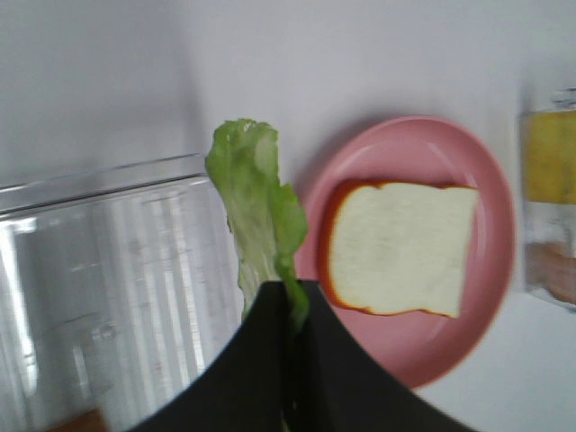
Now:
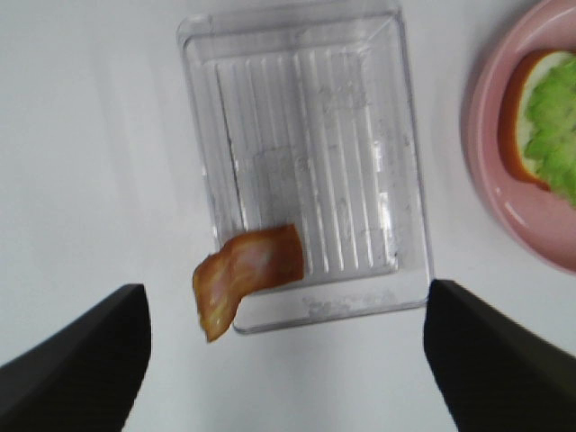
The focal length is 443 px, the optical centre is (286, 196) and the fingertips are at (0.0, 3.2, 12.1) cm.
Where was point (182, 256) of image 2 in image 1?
out of view
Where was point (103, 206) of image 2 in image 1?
out of view
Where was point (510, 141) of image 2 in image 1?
[325, 275]
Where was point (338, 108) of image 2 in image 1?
[151, 261]
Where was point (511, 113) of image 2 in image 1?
[325, 247]
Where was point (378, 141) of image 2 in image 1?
[198, 290]
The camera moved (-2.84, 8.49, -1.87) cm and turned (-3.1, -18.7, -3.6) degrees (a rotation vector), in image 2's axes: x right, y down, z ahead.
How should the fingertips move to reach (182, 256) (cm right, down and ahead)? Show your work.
Same point in image 1: out of view, so can't triangulate
Depth by eye ≈ 31.7 cm
Right of the camera = (x − centre x) × depth ÷ focal length = (182 − 286) × 31.7 ÷ 443 = -7.4 cm
Down from the camera = (y − centre y) × depth ÷ focal length = (256 − 196) × 31.7 ÷ 443 = 4.3 cm
Offset = (right, down, depth) − fingertips = (-7.4, 4.3, 31.7) − (0.0, 3.2, 12.1) = (-7.4, 1.1, 19.6) cm
Is that point where the fingertips would close? no
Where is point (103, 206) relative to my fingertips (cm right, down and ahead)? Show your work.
Same point in image 1: out of view, so can't triangulate
Depth by eye ≈ 30.7 cm
Right of the camera = (x − centre x) × depth ÷ focal length = (103 − 286) × 30.7 ÷ 443 = -12.7 cm
Down from the camera = (y − centre y) × depth ÷ focal length = (206 − 196) × 30.7 ÷ 443 = 0.7 cm
Offset = (right, down, depth) − fingertips = (-12.7, 0.7, 30.7) − (0.0, 3.2, 12.1) = (-12.7, -2.5, 18.6) cm
Is that point where the fingertips would close? no
